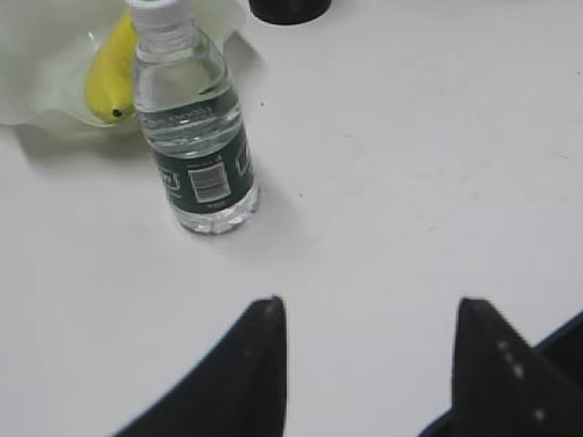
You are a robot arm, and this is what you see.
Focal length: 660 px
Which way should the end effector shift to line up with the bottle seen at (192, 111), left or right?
To center on the bottle seen at (192, 111), the arm must translate left.

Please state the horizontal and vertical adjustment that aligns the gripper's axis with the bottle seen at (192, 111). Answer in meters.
The sideways and vertical offset from the gripper's axis to the bottle seen at (192, 111) is 0.090 meters to the left and 0.028 meters down.

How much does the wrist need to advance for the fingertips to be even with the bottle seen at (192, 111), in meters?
For the fingertips to be even with the bottle seen at (192, 111), the arm must advance 0.242 meters.

